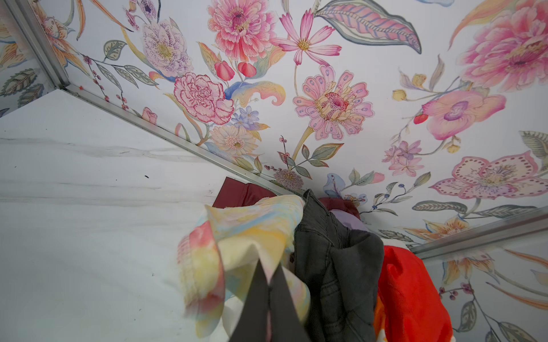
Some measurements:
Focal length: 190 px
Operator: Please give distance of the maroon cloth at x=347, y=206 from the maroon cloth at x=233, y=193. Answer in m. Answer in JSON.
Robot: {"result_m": 0.332}
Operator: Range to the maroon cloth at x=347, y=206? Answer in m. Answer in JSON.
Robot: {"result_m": 0.559}
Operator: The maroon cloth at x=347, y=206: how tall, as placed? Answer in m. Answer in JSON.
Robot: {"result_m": 0.060}
